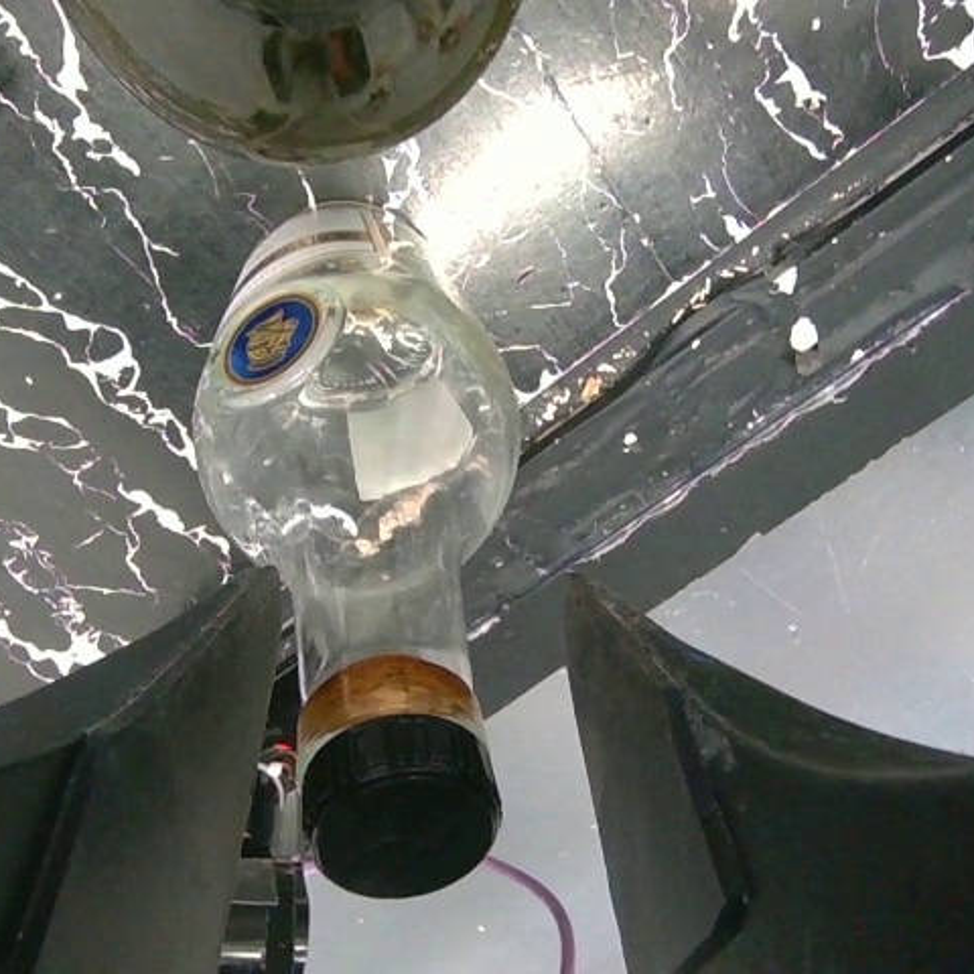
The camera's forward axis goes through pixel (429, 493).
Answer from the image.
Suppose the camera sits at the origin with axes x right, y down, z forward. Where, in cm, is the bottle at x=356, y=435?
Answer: (-1.5, -1.2, 16.8)
